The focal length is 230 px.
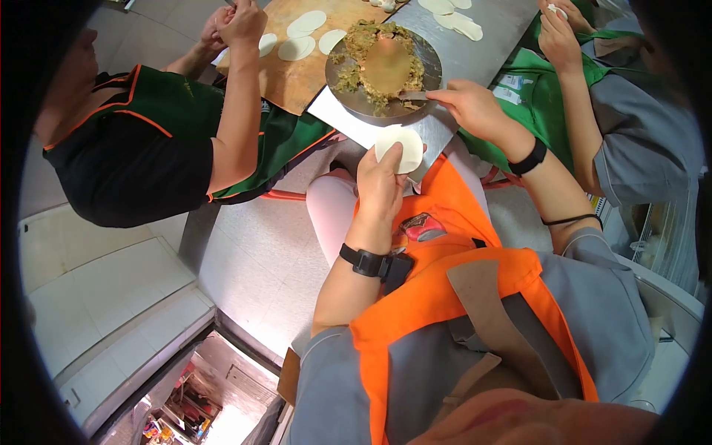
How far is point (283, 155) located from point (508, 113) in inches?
22.01

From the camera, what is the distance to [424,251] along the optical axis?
1.378 feet

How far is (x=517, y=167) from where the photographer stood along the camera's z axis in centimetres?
29.6

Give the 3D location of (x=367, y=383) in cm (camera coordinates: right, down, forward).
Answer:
(0.2, 14.3, 17.8)

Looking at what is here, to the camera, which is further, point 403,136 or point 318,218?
point 318,218

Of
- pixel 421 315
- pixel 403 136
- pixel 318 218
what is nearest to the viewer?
pixel 421 315

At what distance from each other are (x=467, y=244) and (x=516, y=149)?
8.53 inches

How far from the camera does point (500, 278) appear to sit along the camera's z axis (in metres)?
0.224

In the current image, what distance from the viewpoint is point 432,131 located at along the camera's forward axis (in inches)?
16.50

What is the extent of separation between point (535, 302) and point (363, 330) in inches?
7.57

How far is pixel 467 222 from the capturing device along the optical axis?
1.587 ft

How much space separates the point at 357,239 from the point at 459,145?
0.393m

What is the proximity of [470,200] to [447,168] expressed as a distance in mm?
95

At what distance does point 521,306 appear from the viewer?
7.60 inches

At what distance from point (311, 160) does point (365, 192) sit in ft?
2.743

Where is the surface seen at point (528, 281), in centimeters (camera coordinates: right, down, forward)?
(17.7, 5.5, 19.6)

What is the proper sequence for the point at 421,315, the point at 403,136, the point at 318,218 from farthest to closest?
the point at 318,218
the point at 403,136
the point at 421,315

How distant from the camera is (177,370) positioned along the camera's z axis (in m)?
0.836

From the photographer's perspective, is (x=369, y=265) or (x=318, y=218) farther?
(x=318, y=218)

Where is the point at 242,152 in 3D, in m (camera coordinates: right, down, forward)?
(-0.201, -0.128, 0.317)

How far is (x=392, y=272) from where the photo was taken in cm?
33.6

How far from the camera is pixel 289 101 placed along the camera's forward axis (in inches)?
16.37
